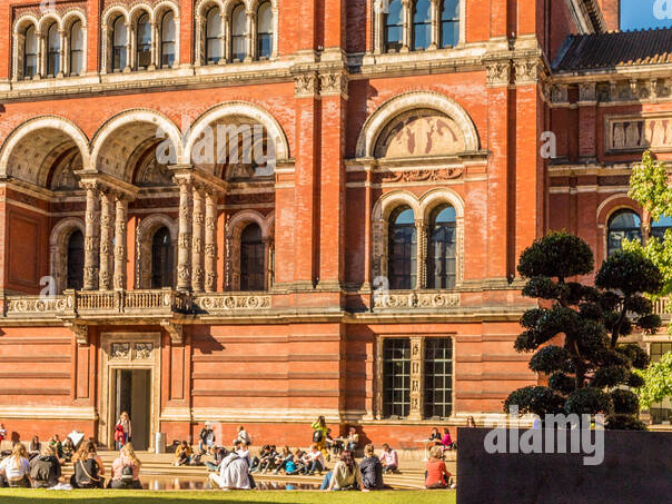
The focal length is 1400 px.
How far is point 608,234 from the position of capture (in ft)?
153

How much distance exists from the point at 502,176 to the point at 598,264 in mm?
4922

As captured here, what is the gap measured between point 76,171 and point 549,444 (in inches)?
1531

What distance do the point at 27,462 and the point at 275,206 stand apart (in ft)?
49.7

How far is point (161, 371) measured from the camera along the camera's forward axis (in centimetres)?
4621

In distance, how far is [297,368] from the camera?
146 ft

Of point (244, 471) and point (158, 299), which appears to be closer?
point (244, 471)

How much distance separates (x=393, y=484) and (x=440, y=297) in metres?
7.92

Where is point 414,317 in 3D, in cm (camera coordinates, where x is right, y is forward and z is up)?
(242, 4401, -204)

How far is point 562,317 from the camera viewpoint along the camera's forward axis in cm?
1288

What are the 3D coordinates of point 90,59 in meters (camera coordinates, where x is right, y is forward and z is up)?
(-8.59, 48.34, 6.75)

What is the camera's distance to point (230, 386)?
45389 mm

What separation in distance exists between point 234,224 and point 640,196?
14.8 m

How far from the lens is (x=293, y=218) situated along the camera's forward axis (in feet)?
149

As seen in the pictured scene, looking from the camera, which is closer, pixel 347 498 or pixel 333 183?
pixel 347 498

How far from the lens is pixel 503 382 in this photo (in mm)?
42801

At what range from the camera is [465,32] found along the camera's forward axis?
44.7 meters

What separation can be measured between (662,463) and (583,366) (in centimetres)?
198

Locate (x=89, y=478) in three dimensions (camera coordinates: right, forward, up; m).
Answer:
(-5.91, 33.38, -5.45)

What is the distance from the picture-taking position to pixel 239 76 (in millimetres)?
46299

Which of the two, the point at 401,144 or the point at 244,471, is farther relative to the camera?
the point at 401,144
